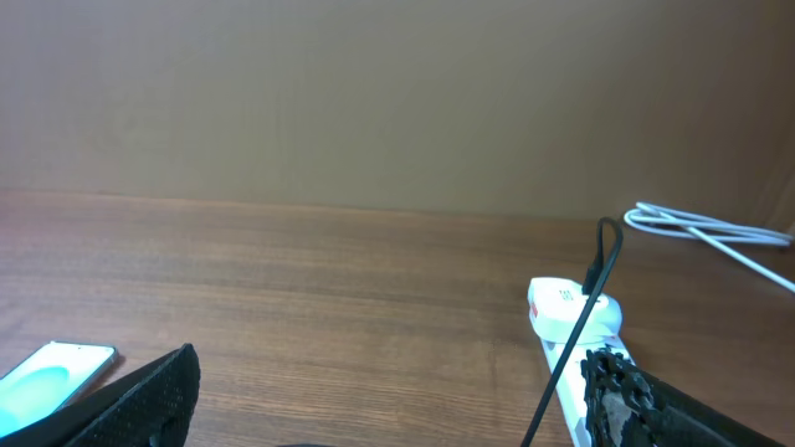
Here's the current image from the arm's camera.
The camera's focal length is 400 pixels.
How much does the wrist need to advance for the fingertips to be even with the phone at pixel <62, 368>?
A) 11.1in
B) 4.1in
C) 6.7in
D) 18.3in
C
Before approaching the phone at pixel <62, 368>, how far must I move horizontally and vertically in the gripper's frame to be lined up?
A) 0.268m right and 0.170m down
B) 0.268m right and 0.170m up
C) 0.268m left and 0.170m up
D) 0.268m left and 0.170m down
D
